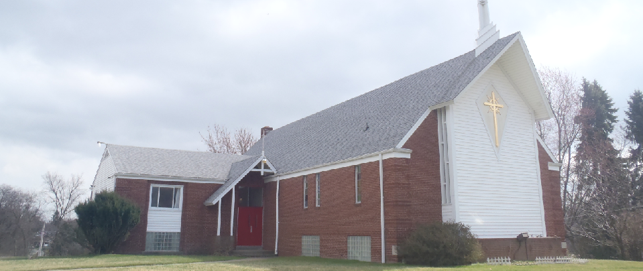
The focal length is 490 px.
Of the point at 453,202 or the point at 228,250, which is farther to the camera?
the point at 228,250

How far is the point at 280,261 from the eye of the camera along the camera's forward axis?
19.4m

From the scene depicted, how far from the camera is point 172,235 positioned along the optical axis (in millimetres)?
25688

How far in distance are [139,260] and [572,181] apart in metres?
32.0

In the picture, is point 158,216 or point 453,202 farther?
point 158,216

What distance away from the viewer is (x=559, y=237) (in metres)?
20.9

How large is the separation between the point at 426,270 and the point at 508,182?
7.58 meters

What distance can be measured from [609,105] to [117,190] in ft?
138

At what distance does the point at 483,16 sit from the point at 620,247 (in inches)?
611

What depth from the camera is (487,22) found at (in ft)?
76.4

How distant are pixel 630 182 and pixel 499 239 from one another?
23.6 meters

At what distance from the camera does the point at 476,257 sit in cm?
1675

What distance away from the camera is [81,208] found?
23.1 metres

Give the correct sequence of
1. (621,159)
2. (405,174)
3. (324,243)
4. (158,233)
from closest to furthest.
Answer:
1. (405,174)
2. (324,243)
3. (158,233)
4. (621,159)

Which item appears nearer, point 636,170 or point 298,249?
point 298,249

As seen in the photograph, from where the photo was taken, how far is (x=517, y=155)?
20.4m

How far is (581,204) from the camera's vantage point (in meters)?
36.1

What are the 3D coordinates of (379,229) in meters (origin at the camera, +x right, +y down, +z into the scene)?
(2.13, 3.49, 18.16)

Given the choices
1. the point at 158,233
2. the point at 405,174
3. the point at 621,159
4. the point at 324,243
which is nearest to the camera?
the point at 405,174

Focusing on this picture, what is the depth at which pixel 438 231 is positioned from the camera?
1672 cm

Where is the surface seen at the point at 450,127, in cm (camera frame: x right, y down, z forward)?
(495, -32, 1888)

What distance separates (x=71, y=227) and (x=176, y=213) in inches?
202

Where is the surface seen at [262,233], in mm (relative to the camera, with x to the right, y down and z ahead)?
(-3273, 5411, 27203)
